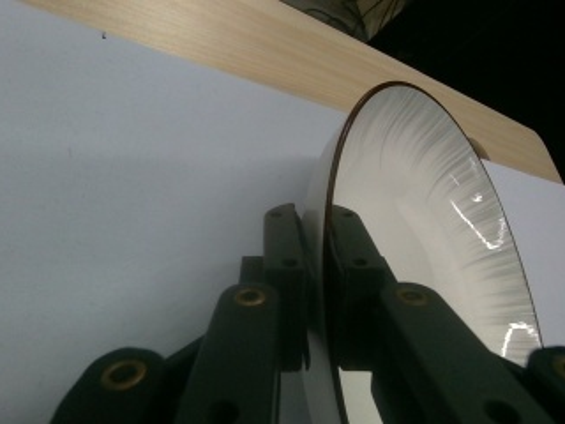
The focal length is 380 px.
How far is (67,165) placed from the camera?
0.368ft

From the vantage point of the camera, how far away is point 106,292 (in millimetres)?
106

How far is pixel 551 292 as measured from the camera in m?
0.31

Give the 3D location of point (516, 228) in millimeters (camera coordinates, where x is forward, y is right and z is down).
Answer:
(310, 187, 13)

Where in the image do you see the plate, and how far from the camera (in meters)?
(428, 246), 0.203 meters

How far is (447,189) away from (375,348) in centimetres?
14.7

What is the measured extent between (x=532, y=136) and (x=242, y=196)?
1.722ft

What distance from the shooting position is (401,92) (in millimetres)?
163

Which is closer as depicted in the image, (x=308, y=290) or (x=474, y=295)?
(x=308, y=290)

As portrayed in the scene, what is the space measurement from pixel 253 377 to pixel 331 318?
0.100 ft

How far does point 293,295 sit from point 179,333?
5.3 cm

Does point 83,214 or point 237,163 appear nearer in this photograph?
point 83,214

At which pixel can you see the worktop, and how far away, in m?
(75,177), 0.112 m

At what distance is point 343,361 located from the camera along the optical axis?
8.1 centimetres

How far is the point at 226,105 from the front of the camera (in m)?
0.16

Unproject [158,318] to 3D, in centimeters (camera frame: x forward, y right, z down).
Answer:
(11.2, -3.7, 3.2)

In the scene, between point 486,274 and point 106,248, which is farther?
point 486,274

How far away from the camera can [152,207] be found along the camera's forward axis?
0.407ft

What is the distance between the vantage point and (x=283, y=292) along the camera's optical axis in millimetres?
79
